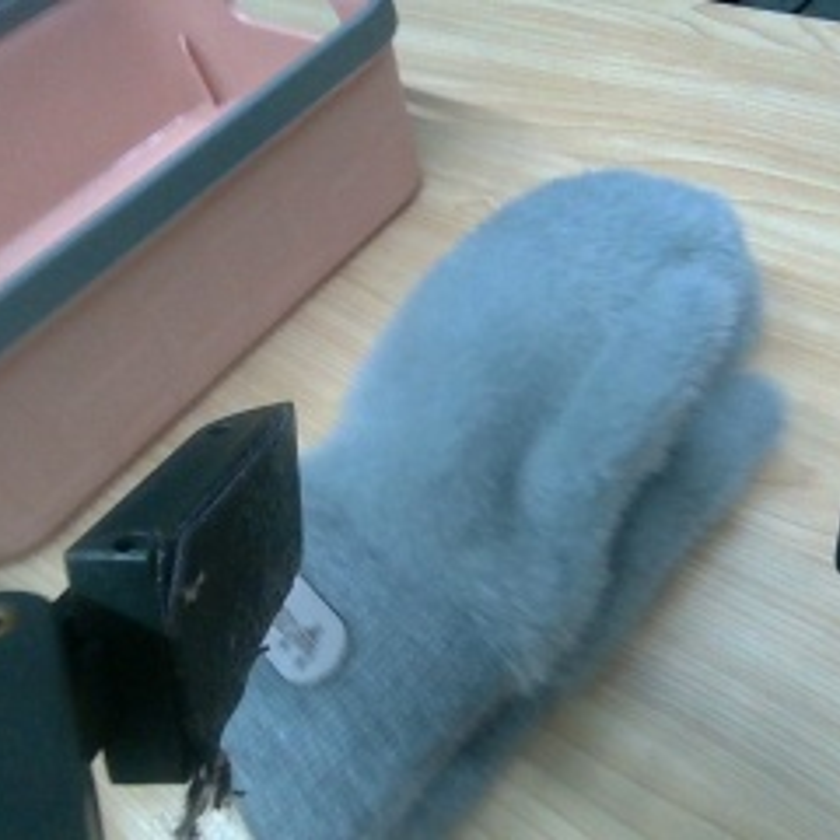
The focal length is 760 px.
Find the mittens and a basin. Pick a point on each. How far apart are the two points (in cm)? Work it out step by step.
Mittens: pixel (544, 474), depth ≈ 18.8 cm
Basin: pixel (54, 264), depth ≈ 22.1 cm
Difference across the image ≈ 15.3 cm
Depth difference = 22.1 − 18.8 = 3.3 cm
Distance = √(difference across the image² + depth difference²) = √(15.3² + 3.3²) = 15.7 cm
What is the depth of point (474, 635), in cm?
16.9
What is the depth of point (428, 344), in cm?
21.1
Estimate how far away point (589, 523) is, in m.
0.18
